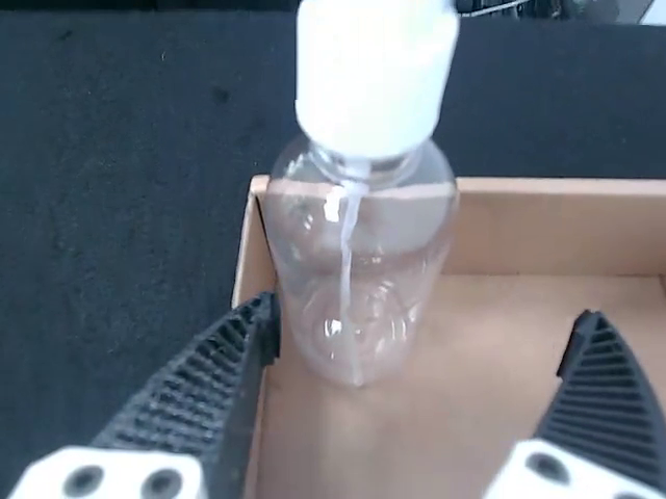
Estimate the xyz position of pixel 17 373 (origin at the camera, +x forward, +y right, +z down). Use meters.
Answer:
(0.169, -0.111, 0.046)

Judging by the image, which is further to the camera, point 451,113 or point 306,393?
point 451,113

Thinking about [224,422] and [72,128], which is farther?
[72,128]

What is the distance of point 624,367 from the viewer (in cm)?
9.6

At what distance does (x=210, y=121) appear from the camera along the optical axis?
224 mm

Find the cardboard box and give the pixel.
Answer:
[541,230]

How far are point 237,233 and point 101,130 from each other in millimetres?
91

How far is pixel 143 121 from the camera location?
0.226 metres

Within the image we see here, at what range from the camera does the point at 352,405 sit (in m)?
0.164

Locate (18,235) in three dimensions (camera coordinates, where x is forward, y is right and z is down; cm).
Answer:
(19.8, -12.9, -0.4)

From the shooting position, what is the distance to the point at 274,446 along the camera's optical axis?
159 millimetres

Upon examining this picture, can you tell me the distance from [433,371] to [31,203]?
18.1 cm

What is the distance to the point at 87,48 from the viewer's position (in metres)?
0.254

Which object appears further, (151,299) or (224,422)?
(151,299)

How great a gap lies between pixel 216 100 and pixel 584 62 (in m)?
0.183

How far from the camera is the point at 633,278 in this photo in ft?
0.601

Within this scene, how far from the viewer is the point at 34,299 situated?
0.600ft

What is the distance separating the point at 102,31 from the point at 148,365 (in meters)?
0.193
